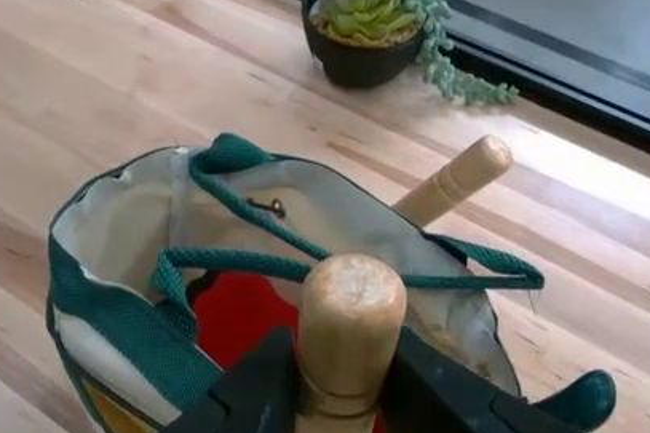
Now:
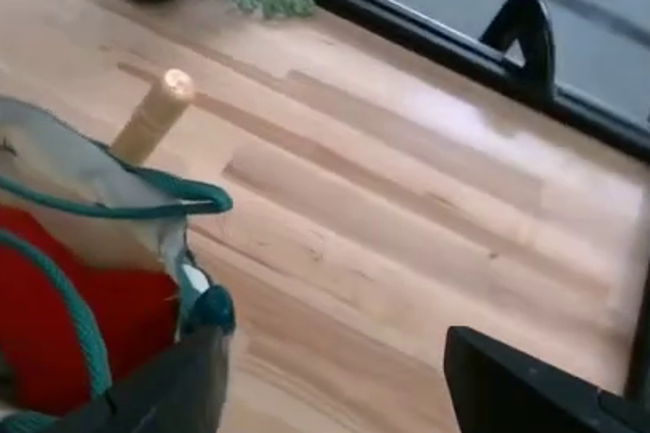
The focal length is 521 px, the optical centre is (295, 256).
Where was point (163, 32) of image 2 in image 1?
[370, 116]
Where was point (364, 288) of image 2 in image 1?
hidden
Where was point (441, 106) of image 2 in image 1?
out of view
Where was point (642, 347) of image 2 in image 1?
out of view
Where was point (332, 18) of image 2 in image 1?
[533, 107]
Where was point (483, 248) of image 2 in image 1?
out of view
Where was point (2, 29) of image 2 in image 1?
[222, 108]
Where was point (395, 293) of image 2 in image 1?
[632, 399]
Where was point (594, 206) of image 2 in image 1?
out of view
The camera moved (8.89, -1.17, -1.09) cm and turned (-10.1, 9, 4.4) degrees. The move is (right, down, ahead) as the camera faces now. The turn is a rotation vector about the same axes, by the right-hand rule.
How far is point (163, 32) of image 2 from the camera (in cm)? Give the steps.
Same point in image 1: (370, 116)
Lens distortion: small
Corrected for the turn = (370, 116) rotated by (10.1, -9, -4.4) degrees = (275, 11)
Disparity in x = 275 - 163 = 112 px
Pixels from centre = 275 - 295 = -20 px
Depth = (focal length × move right - pixels from centre × move ahead) / disparity = (521 × 8.89 - (-20) × (-1.09)) / 112 = (4631.69 - 21.8) / 112 = 4609.89 / 112 = 41.2 cm
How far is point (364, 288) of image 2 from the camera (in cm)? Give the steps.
Same point in image 1: hidden, so can't triangulate
Depth ≈ 36.7 cm
